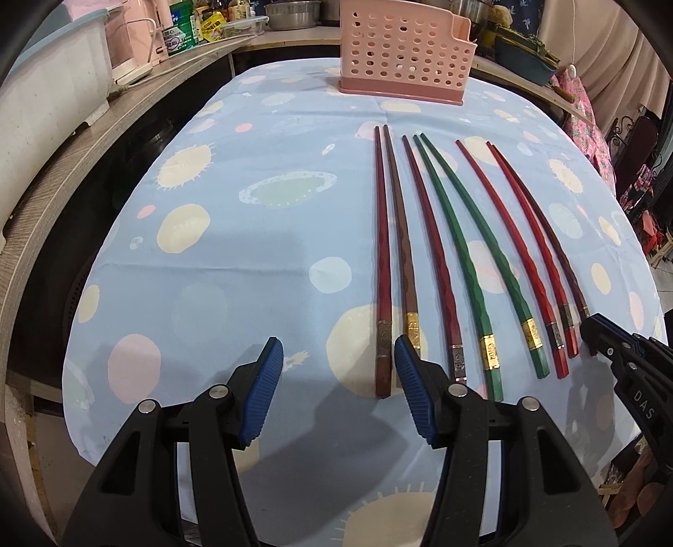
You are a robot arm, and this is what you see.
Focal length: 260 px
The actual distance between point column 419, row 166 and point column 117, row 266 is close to 10.5 inches.
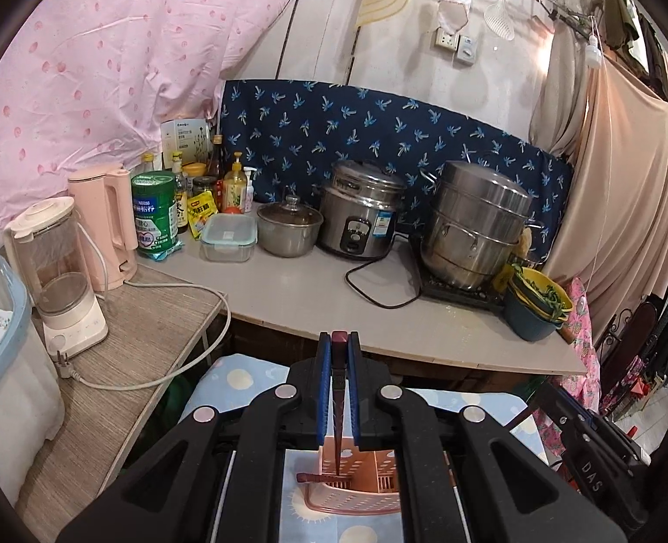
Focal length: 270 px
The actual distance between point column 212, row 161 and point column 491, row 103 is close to 43.2 inches.
